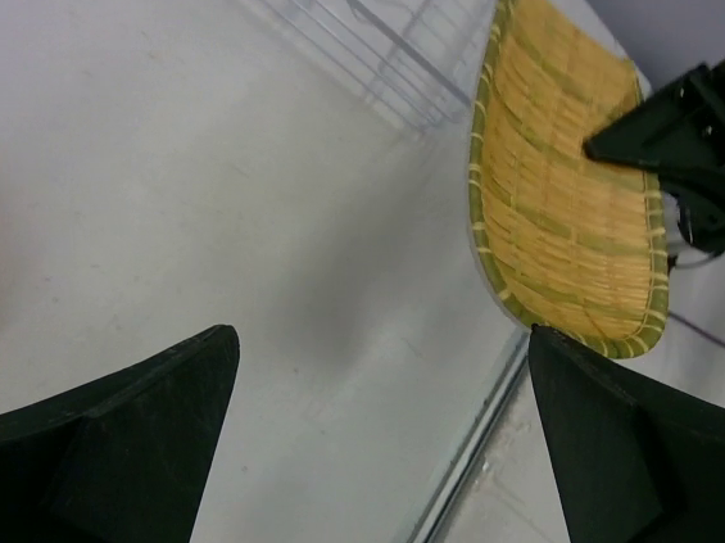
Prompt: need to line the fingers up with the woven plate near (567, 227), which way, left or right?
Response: right

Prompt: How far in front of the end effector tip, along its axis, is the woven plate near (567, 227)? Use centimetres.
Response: about 12.5 centimeters

